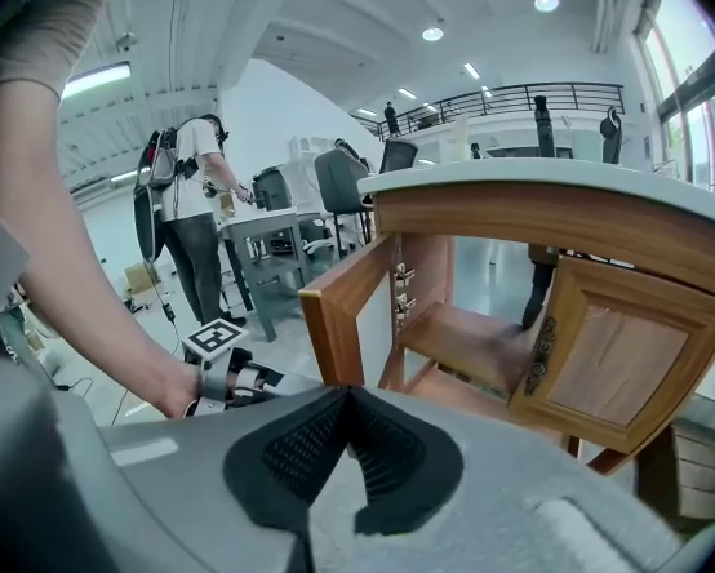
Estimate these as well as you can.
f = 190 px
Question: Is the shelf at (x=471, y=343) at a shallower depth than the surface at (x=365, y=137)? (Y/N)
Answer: Y

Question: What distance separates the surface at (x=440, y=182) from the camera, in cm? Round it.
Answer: 23 centimeters

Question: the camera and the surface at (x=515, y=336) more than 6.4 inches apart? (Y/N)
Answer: Y

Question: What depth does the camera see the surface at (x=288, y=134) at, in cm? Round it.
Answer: 275 centimeters

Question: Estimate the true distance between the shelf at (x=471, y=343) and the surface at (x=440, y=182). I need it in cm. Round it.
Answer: 35 centimeters

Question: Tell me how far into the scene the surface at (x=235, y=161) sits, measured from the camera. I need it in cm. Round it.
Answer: 192 centimeters

